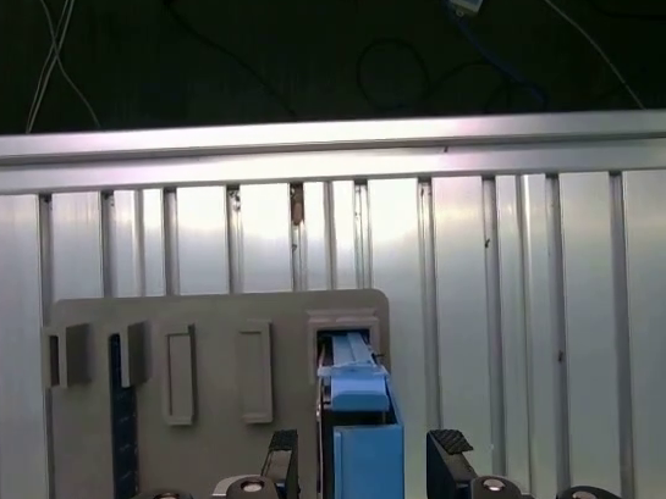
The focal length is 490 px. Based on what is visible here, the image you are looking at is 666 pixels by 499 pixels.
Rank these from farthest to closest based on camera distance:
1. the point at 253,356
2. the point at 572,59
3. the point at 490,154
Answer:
the point at 572,59
the point at 490,154
the point at 253,356

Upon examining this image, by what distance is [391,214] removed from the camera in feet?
0.992

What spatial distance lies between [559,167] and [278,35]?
3.268ft

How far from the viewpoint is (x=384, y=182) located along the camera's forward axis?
11.93 inches

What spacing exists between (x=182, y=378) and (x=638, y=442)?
0.281 m

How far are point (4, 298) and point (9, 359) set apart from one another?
0.039 meters

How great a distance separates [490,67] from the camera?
3.742 feet

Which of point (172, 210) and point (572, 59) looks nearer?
point (172, 210)

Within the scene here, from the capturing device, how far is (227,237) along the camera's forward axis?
0.997 ft

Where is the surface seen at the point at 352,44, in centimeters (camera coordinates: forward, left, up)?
(114.5, -4.6, 48.0)

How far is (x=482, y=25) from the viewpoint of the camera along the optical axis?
1.143m

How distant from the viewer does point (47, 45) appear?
1157 millimetres

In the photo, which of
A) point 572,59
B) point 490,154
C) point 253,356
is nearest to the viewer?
point 253,356

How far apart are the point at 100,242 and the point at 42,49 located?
44.05 inches

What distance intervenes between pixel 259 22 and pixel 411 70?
14.67 inches

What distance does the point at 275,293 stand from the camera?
0.958 ft

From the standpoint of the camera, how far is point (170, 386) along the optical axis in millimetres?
282

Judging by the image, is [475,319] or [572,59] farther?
[572,59]

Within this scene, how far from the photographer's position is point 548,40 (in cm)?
114.1

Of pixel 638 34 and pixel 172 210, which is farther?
pixel 638 34

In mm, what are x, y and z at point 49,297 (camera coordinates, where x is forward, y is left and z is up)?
(302, 178, -30)

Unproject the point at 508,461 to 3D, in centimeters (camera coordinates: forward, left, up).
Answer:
(29.4, -10.9, -13.2)

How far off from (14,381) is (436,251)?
0.908 ft
